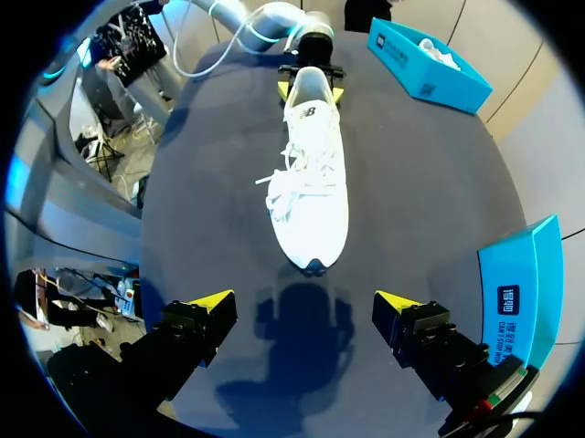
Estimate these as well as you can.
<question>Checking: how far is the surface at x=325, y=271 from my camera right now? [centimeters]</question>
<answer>about 25.8 cm</answer>
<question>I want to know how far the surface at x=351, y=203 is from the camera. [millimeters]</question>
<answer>about 286 mm</answer>
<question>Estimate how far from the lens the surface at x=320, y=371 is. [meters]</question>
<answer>about 0.217 m</answer>
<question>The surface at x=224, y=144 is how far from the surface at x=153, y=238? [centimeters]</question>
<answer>about 22.2 cm</answer>
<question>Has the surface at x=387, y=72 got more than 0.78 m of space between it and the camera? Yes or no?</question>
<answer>no</answer>
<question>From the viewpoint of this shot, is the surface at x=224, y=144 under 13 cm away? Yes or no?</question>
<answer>no</answer>
